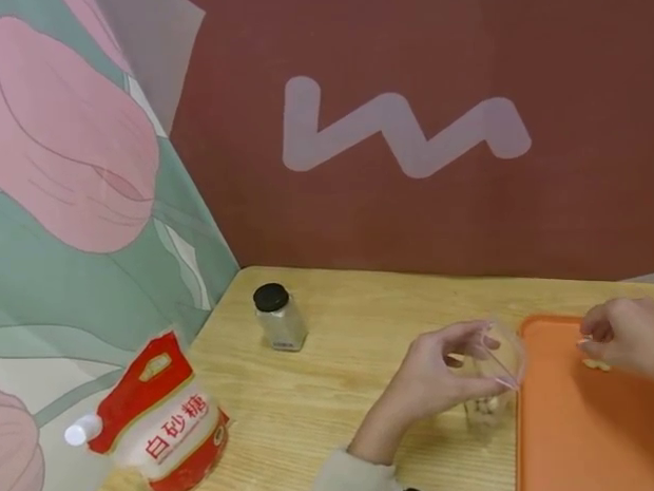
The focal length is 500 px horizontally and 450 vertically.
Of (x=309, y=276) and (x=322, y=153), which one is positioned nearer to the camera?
(x=322, y=153)

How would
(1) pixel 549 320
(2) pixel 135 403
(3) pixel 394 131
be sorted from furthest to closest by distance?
1. (1) pixel 549 320
2. (3) pixel 394 131
3. (2) pixel 135 403

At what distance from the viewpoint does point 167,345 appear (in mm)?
482

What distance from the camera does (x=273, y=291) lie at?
0.623m

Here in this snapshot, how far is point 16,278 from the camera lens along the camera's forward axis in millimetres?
472

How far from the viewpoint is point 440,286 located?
720 millimetres

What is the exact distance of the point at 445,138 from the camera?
1.815 ft

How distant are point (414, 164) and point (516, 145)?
0.375ft

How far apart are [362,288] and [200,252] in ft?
0.818

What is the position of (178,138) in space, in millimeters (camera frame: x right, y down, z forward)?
(-196, -157, 677)

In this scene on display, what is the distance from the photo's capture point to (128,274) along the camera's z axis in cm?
60.7

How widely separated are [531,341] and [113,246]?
0.511 m

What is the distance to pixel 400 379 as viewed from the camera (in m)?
0.463

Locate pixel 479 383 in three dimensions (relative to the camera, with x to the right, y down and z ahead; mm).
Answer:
(140, 140, 445)

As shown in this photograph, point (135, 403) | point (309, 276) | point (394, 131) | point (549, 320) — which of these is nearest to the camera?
point (135, 403)

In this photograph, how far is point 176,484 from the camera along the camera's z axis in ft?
1.701

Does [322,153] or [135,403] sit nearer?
[135,403]

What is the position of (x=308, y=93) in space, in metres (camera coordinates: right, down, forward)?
(-0.020, -0.187, 0.565)

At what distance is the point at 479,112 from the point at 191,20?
1.063 ft

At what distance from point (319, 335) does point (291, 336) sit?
48mm

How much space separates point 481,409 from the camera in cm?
53.1

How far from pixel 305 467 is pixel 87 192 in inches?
15.96

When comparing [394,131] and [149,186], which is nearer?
[394,131]
